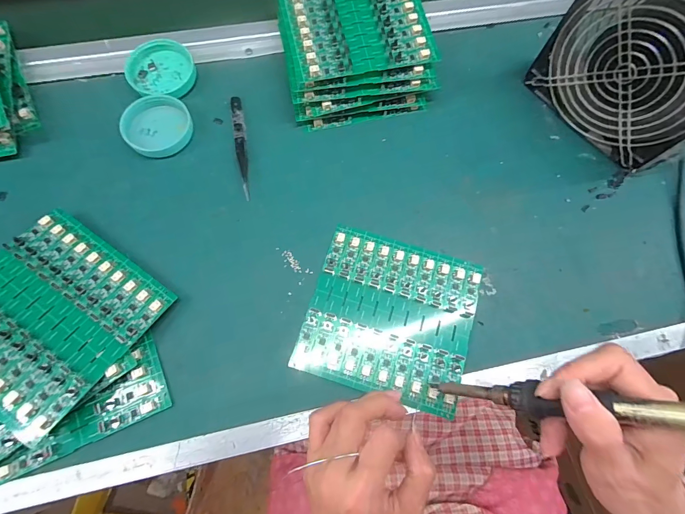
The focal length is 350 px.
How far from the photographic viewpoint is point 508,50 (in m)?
0.408

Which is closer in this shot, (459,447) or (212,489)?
(459,447)

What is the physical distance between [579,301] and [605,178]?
0.137 meters

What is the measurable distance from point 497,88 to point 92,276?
441 mm

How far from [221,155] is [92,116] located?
0.477 ft

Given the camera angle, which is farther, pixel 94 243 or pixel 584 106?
pixel 584 106

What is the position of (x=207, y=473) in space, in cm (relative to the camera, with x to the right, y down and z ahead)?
(-34.3, 55.0, 89.4)

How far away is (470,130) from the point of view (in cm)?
37.0

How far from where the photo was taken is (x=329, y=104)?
345 millimetres

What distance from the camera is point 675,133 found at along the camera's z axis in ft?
1.011

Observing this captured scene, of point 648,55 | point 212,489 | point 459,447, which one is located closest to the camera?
point 648,55

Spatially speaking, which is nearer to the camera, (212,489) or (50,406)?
(50,406)

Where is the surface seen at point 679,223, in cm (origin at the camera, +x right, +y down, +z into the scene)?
(33.0, -3.3, 34.5)

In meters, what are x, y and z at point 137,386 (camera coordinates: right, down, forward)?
(-0.165, 0.104, 0.283)

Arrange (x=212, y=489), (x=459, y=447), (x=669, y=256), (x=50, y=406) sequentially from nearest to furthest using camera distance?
(x=50, y=406) < (x=669, y=256) < (x=459, y=447) < (x=212, y=489)

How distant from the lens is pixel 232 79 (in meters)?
0.376

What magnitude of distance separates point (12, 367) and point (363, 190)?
31.9 cm

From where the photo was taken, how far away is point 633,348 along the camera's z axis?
1.014 ft

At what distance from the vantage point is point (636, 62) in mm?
295

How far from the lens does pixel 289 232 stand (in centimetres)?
33.1

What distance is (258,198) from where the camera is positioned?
0.340 meters

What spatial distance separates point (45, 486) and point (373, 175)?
0.370m

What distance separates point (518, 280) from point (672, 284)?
143mm
